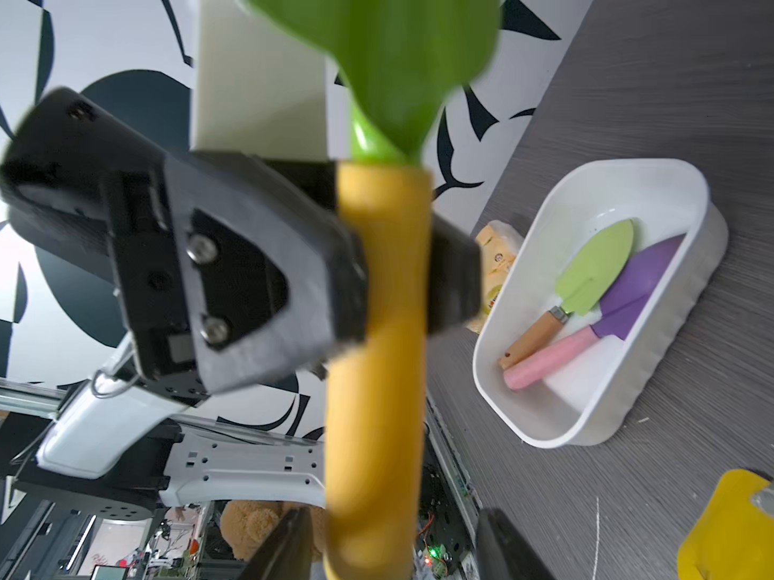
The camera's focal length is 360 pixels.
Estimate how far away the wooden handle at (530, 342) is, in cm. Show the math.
Real size ≈ 7.8 cm
Edges: (503, 369), (556, 317)
Size in pixels = sqrt((556 - 503)^2 + (369 - 317)^2) = 74 px
Distance = focal length * real size / size in pixels = 360 * 7.8 / 74 = 37.9 cm
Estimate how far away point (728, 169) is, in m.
0.298
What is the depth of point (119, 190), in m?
0.113
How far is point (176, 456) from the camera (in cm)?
37.9
